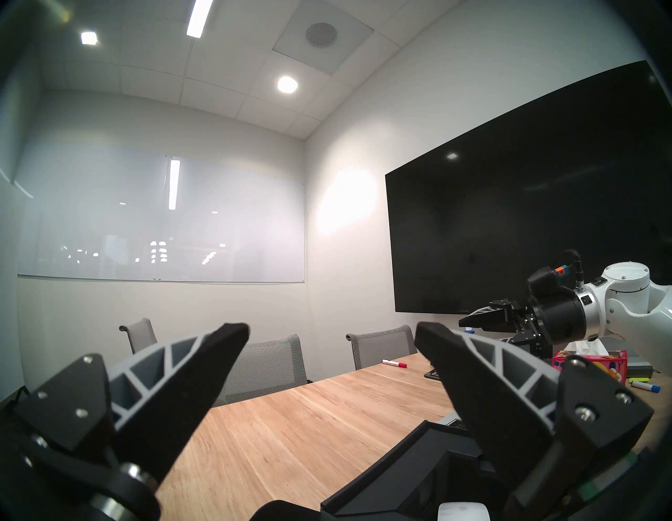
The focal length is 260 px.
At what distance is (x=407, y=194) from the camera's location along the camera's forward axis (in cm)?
159.9

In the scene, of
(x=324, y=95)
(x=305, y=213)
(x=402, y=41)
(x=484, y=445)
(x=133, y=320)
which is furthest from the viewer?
(x=305, y=213)

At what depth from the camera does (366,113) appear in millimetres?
2183

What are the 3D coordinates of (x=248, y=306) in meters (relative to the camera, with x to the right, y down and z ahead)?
(-0.864, 0.484, 2.526)

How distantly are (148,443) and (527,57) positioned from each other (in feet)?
6.064

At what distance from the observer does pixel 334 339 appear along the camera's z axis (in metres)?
2.457

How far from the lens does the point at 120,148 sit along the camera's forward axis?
6.662ft

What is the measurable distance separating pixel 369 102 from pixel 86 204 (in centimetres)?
263.4

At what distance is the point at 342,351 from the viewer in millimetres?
2353

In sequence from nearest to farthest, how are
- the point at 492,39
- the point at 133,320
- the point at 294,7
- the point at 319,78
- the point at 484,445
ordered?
the point at 484,445, the point at 492,39, the point at 294,7, the point at 133,320, the point at 319,78

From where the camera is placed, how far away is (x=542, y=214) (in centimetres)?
98.1

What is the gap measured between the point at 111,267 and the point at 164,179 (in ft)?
3.077

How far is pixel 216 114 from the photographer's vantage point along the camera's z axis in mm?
2580

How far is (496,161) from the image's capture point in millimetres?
1148

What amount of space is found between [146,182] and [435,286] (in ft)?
8.401

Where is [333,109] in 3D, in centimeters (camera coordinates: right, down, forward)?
(-0.4, -158.6, 262.3)

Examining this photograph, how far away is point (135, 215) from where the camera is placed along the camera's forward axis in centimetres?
206.6

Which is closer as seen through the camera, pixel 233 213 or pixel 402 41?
pixel 402 41

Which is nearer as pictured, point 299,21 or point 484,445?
point 484,445

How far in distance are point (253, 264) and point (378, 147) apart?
1651mm

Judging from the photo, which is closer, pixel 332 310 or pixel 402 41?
pixel 402 41

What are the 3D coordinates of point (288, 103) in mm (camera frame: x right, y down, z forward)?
(-479, -1600, 2527)

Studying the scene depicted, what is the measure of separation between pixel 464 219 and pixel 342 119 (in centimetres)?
179.5
